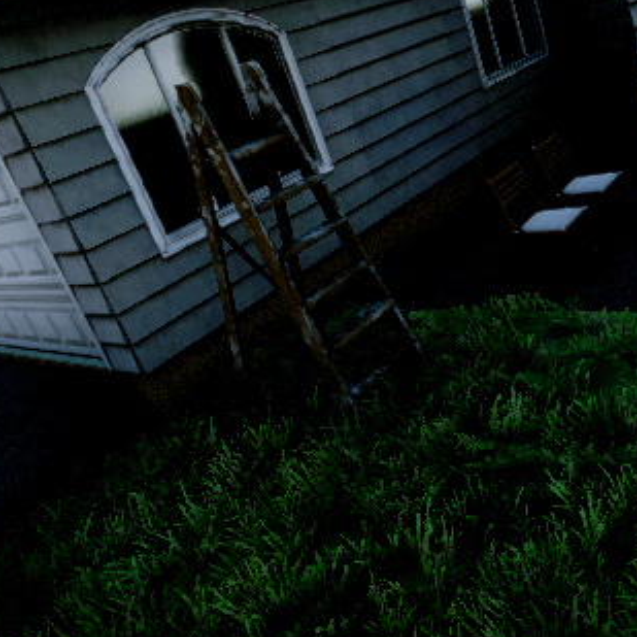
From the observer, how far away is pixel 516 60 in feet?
28.3

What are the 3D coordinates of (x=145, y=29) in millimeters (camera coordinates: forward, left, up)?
(4984, 1268, 2177)

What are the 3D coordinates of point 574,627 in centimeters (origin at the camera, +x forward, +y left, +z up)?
(236, -93, -110)

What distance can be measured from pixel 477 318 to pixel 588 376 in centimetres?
137

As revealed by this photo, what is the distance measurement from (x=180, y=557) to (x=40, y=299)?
125 inches

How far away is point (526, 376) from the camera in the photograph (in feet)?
13.2

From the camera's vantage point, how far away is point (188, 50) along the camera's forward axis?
17.4 ft

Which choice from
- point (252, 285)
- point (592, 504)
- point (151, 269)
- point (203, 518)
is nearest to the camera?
point (592, 504)

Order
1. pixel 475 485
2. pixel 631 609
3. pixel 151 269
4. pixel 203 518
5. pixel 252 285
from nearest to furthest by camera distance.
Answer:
pixel 631 609, pixel 475 485, pixel 203 518, pixel 151 269, pixel 252 285

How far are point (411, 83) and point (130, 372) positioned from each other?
4.27 m

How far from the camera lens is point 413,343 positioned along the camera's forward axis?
4.32m

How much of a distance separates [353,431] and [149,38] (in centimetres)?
329

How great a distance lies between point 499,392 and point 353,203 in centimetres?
319

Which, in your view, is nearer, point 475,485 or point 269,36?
point 475,485

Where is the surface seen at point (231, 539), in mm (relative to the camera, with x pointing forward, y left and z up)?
(3554, 414, -1110)

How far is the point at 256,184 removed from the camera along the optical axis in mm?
5783

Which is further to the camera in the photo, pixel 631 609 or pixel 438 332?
pixel 438 332

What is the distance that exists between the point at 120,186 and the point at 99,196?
0.17 meters

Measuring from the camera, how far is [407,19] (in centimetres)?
698

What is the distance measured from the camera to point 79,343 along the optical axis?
6031 millimetres

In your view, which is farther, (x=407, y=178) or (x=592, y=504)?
(x=407, y=178)

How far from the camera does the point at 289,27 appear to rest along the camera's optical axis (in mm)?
5887

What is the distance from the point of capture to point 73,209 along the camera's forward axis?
470cm
